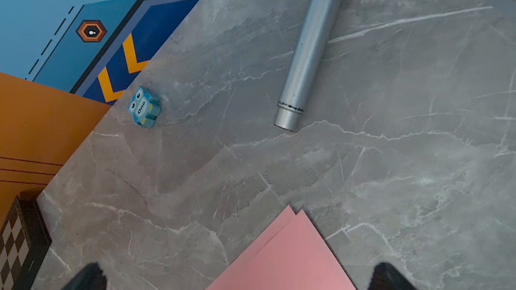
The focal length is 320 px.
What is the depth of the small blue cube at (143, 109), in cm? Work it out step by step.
Physical size ≈ 5.7 cm
Opposite edges: (136, 124), (152, 93)
Apparent size = √((152 − 136)² + (124 − 93)²) = 35 px
Depth = focal length × physical size / apparent size = 320 × 5.7 / 35 = 52.1 cm
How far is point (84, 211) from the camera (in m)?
0.614
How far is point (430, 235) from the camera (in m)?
0.273
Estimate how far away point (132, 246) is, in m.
0.504
